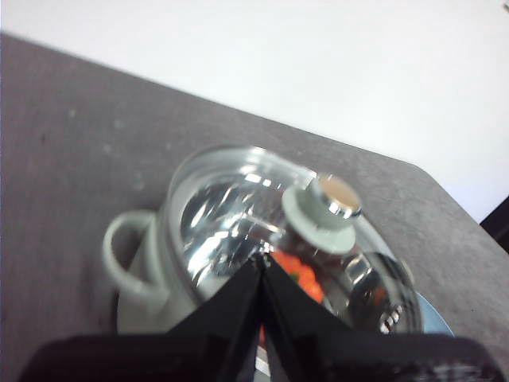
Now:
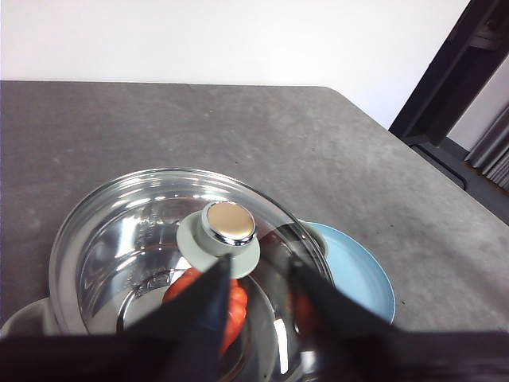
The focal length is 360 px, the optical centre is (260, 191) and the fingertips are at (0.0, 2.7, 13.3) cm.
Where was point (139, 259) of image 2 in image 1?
[229, 238]
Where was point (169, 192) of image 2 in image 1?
[275, 180]
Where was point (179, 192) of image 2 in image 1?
[283, 183]
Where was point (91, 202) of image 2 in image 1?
[209, 155]
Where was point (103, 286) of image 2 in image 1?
[196, 240]
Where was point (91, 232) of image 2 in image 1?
[205, 181]
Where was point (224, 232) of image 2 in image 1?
[332, 197]
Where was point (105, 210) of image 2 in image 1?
[219, 172]
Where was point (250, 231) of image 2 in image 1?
[353, 209]
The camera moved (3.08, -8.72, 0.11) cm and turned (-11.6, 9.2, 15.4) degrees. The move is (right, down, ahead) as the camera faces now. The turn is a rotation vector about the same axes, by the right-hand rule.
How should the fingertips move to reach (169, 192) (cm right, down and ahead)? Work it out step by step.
In image 1: (275, 180)
Lens distortion: small
Corrected for the turn = (275, 180) rotated by (11.6, -9.2, -15.4) degrees = (203, 110)
Disparity in y = 110 − 192 = -82 px
Pixels from centre = 110 − 191 = -81 px
Depth = (focal length × move down − pixels from centre × move ahead) / disparity = (360 × (-8.72) − (-81) × 0.11) / (-82) = (-3139.2 − (-8.91)) / (-82) = -3130.29 / (-82) = 38.2 cm
Right of the camera = (x − centre x) × depth / focal length = (169 − 260) × 38.2 / 360 = -9.7 cm
Down from the camera = (y − centre y) × depth / focal length = (192 − 191) × 38.2 / 360 = 0.1 cm
From the fingertips = (right, down, depth) − fingertips = (-9.7, 0.1, 38.2) − (0.0, 2.7, 13.3) = (-9.7, -2.6, 24.9) cm
Between the fingers? no
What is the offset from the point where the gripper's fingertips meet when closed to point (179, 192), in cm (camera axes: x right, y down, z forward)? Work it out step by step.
In image 1: (283, 183)
Lens distortion: small
Corrected for the turn = (283, 183) rotated by (11.6, -9.2, -15.4) degrees = (212, 111)
Disparity in y = 111 − 192 = -81 px
Pixels from centre = 111 − 191 = -80 px
Depth = (focal length × move down − pixels from centre × move ahead) / disparity = (360 × (-8.72) − (-80) × 0.11) / (-81) = (-3139.2 − (-8.8)) / (-81) = -3130.4 / (-81) = 38.6 cm
Right of the camera = (x − centre x) × depth / focal length = (179 − 260) × 38.6 / 360 = -8.7 cm
Down from the camera = (y − centre y) × depth / focal length = (192 − 191) × 38.6 / 360 = 0.1 cm
From the fingertips = (right, down, depth) − fingertips = (-8.7, 0.1, 38.6) − (0.0, 2.7, 13.3) = (-8.7, -2.6, 25.3) cm
Between the fingers? no
